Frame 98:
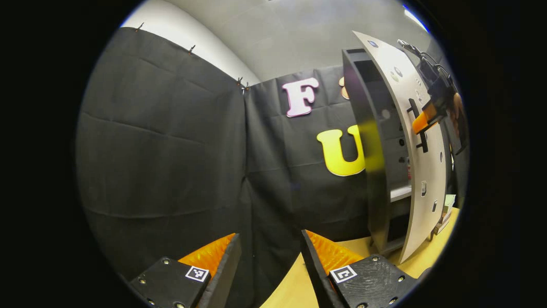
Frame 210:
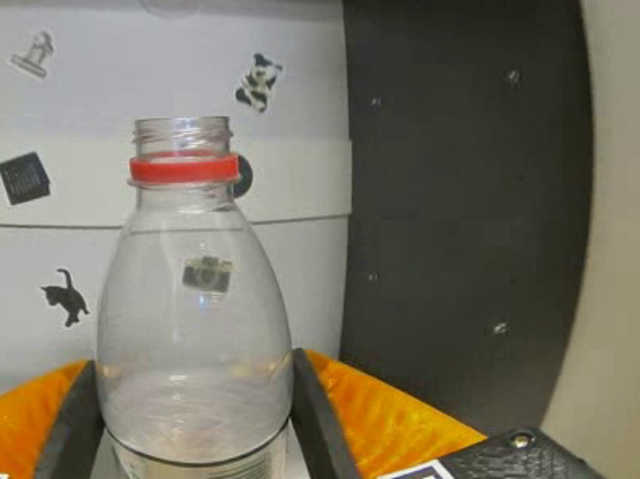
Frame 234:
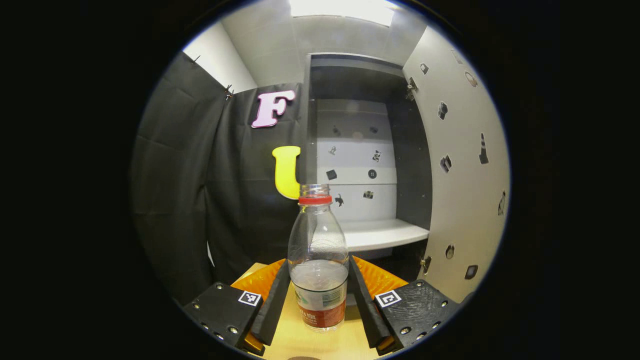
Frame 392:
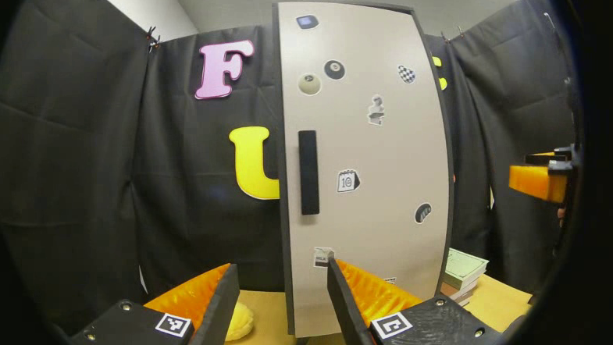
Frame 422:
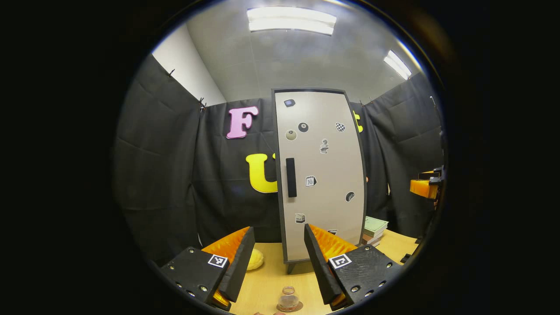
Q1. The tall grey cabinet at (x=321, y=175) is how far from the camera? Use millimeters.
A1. 581 mm.

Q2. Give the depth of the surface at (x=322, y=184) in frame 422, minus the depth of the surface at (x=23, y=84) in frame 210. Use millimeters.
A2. 231 mm.

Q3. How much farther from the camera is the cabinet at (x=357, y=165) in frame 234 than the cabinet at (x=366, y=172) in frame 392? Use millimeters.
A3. 167 mm.

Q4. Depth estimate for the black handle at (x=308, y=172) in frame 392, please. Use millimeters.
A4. 501 mm.

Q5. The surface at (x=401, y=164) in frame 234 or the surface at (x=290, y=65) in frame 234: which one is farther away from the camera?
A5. The surface at (x=290, y=65) in frame 234.

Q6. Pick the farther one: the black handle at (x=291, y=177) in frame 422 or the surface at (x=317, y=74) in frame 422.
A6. The surface at (x=317, y=74) in frame 422.

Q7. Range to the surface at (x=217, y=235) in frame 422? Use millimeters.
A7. 971 mm.

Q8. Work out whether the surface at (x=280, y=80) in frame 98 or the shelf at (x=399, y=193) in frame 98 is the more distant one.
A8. The surface at (x=280, y=80) in frame 98.

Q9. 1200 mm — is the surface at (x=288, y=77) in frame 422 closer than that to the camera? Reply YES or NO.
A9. NO.

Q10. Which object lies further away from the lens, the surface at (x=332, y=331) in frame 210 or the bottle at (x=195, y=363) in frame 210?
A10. The surface at (x=332, y=331) in frame 210.

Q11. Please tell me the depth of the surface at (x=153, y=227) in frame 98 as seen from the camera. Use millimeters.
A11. 629 mm.

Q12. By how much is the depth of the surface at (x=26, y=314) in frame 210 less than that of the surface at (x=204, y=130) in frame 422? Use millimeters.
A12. 819 mm.

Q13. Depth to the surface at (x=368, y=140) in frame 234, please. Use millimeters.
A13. 716 mm.

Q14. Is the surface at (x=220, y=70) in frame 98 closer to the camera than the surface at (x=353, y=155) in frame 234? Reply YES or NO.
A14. NO.

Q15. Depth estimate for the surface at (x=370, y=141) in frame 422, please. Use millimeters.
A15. 1045 mm.

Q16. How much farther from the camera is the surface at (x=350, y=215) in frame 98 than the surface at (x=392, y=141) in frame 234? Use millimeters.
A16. 193 mm.

